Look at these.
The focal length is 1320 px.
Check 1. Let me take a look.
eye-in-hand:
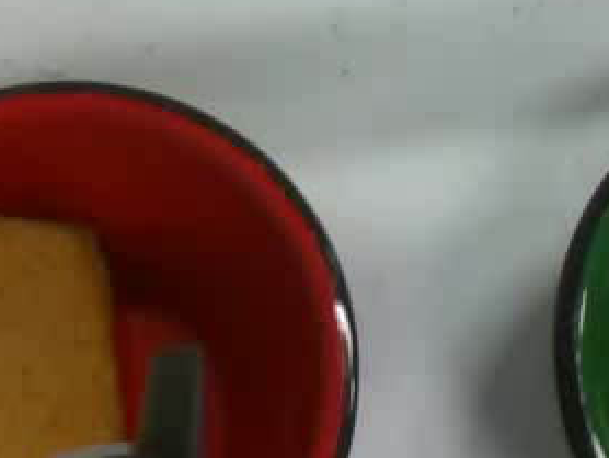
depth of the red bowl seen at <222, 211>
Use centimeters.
34.6 cm

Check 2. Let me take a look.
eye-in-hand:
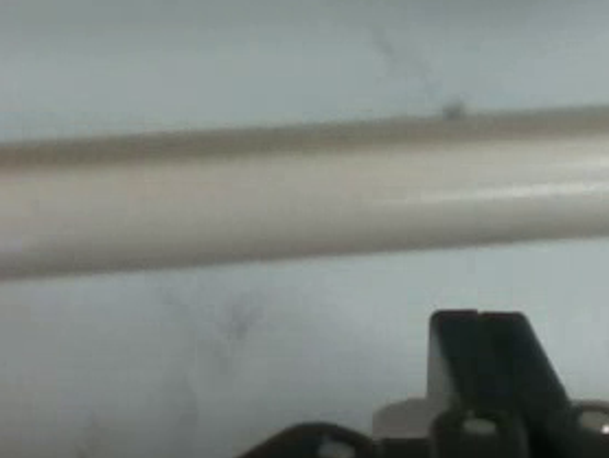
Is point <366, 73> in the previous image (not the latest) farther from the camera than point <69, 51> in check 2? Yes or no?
yes

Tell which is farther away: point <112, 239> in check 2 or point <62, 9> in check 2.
point <62, 9> in check 2

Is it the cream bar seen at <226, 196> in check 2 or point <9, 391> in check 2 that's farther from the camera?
point <9, 391> in check 2

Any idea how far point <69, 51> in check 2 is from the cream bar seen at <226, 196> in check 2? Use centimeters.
15.5 cm

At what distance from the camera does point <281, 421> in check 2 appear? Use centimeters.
29.1 cm

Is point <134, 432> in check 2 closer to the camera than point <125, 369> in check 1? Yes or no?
yes

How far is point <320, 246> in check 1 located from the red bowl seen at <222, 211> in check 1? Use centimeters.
3.2 cm

